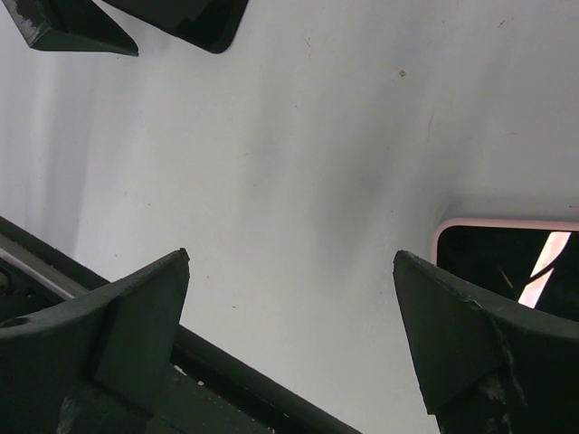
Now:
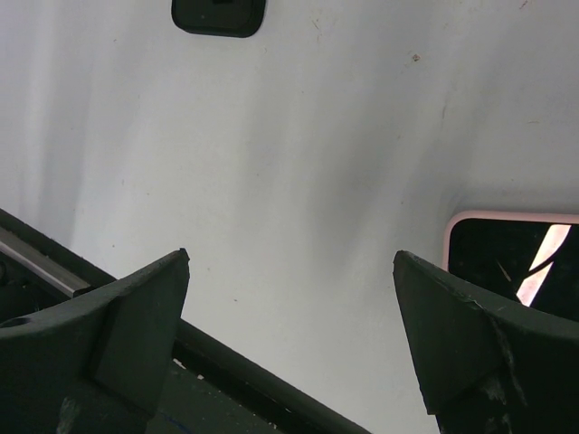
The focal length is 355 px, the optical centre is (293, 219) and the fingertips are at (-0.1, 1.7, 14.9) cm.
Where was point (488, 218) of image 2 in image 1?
[476, 225]
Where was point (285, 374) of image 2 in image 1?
[283, 379]
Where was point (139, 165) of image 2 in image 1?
[141, 176]
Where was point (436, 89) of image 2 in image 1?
[422, 103]
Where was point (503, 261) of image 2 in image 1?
[504, 267]
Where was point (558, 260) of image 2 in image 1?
[558, 267]
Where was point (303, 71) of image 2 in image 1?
[297, 86]
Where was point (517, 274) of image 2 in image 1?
[519, 280]
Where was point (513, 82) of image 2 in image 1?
[495, 97]
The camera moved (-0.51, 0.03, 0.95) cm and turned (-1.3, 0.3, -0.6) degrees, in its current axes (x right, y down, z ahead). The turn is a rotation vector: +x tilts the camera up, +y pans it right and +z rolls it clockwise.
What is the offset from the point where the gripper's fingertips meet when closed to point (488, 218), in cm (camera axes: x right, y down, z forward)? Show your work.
Match in image 1: (476, 225)
Lens distortion: small, but the point shifts too little to triangulate reliably
Depth by eye ≈ 19.8 cm
Right of the camera = (x - centre x) × depth / focal length = (488 - 293) × 19.8 / 355 = 10.9 cm
Down from the camera = (y - centre y) × depth / focal length = (218 - 219) × 19.8 / 355 = -0.1 cm
Offset = (right, down, depth) - fingertips = (10.9, -0.1, 19.8) - (-0.1, 1.7, 14.9) = (11.0, -1.8, 4.9) cm
Between the fingers? no
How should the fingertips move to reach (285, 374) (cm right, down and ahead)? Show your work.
Match in image 1: (283, 379)
Lens distortion: small
With the camera's turn undone = (283, 379) rotated by (1.3, -0.3, 0.6) degrees = (280, 369)
Parallax in x = 280 - 285 = -5 px, too small to triangulate
Depth by eye ≈ 27.9 cm
Right of the camera = (x - centre x) × depth / focal length = (285 - 293) × 27.9 / 355 = -0.6 cm
Down from the camera = (y - centre y) × depth / focal length = (374 - 219) × 27.9 / 355 = 12.2 cm
Offset = (right, down, depth) - fingertips = (-0.6, 12.2, 27.9) - (-0.1, 1.7, 14.9) = (-0.5, 10.5, 13.0) cm
Between the fingers? no
